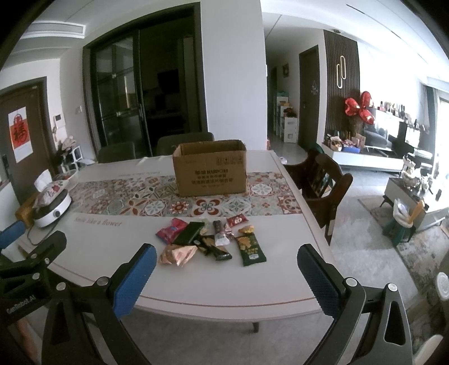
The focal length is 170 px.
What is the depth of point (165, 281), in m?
0.308
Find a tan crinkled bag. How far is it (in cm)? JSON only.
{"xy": [178, 253], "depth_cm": 33.4}
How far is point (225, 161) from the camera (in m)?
0.515
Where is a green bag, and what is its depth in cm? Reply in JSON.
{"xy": [249, 246], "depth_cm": 37.2}
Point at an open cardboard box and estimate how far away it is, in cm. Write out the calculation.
Position in the image: (209, 168)
Opposite edges: (174, 171), (246, 166)
Size in the image = sqrt((246 - 174)^2 + (171 - 166)^2) = 72 px
Real size: about 22.3 cm
Depth = focal length * real size / size in the image = 170 * 22.3 / 72 = 52.7 cm
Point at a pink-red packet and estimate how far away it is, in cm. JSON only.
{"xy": [171, 230], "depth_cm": 41.6}
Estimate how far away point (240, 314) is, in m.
0.248
